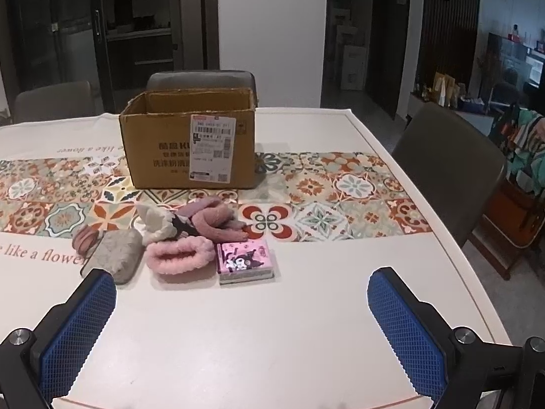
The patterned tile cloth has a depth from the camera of 55.0 centimetres.
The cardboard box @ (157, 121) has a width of 22.9 centimetres.
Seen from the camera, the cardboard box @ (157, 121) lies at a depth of 49.1 centimetres.
